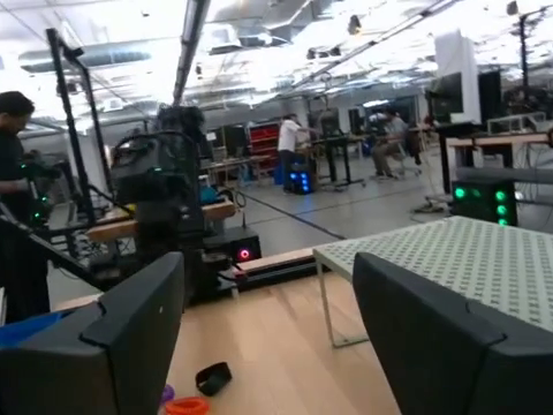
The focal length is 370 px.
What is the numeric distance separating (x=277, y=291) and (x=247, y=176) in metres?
4.763

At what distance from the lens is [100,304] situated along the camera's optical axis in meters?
0.069

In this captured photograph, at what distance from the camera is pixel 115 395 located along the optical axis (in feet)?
0.193

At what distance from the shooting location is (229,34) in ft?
16.316

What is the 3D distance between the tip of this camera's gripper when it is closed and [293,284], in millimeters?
663

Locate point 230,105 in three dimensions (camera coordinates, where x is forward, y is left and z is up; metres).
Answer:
(5.327, 0.664, 1.467)

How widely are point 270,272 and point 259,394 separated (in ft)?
1.208

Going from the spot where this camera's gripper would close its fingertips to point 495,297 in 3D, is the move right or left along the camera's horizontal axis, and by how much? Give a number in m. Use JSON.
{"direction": "right", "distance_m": 0.169}

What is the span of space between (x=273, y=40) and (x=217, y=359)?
5.247 metres

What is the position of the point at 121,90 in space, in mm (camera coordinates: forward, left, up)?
(4776, 2068, 1561)

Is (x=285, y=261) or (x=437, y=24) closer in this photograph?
(x=285, y=261)

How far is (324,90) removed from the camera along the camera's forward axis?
5479 millimetres

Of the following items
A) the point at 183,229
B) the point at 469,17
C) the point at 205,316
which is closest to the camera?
the point at 183,229

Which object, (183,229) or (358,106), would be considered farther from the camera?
(358,106)

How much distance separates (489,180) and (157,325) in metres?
3.770

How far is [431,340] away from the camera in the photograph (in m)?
0.075

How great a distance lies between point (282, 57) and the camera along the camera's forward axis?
5.274m

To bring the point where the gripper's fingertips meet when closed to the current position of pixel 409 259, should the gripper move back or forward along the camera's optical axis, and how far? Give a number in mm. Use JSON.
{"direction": "forward", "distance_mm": 303}

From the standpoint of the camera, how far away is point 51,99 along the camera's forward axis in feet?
14.269

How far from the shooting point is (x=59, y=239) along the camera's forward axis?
1876mm

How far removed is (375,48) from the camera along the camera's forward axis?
5359mm

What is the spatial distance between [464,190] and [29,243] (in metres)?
3.582

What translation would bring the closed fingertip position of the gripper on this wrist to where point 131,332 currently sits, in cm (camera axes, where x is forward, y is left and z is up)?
(-4.5, 2.5, -0.5)

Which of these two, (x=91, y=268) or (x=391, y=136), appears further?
(x=391, y=136)

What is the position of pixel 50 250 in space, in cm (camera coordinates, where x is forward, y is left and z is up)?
(65.3, 42.1, -8.1)

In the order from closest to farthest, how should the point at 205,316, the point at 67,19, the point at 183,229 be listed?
the point at 183,229
the point at 205,316
the point at 67,19

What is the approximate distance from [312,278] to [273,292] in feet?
0.300
